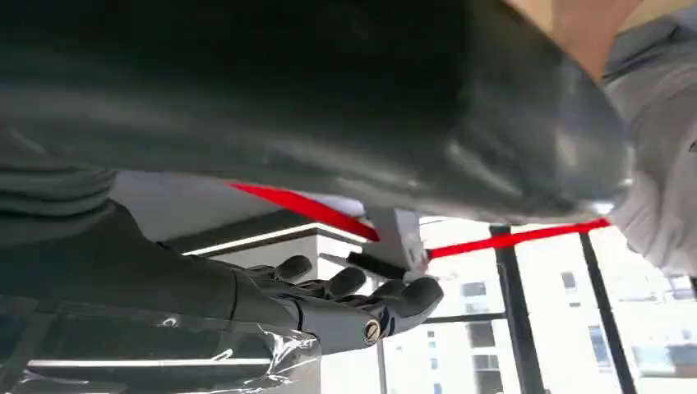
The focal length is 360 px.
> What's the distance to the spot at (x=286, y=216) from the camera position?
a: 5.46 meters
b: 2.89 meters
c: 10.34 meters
b
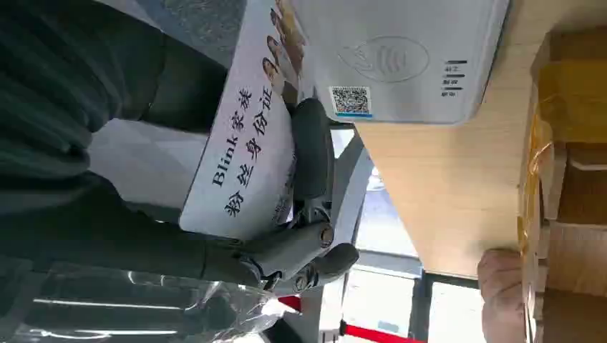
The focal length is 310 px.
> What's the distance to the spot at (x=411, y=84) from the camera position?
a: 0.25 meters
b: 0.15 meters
b
